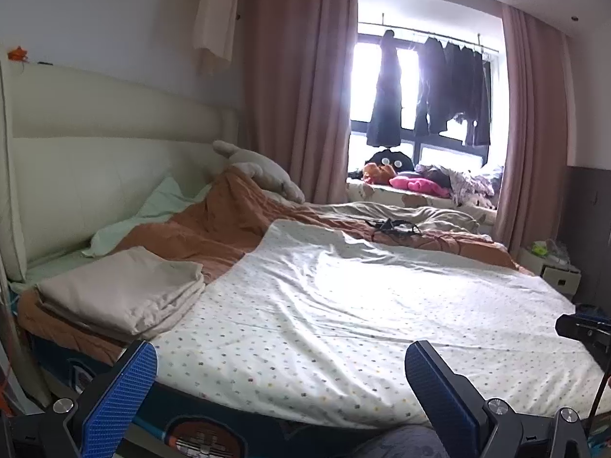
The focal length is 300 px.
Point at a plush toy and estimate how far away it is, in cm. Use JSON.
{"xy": [262, 170], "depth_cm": 140.9}
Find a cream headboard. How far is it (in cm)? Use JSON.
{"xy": [107, 151], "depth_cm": 94.8}
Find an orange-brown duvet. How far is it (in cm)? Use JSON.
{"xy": [228, 228], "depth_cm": 119.1}
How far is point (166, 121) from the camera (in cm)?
130.8
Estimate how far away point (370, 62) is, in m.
2.35
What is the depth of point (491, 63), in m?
1.92
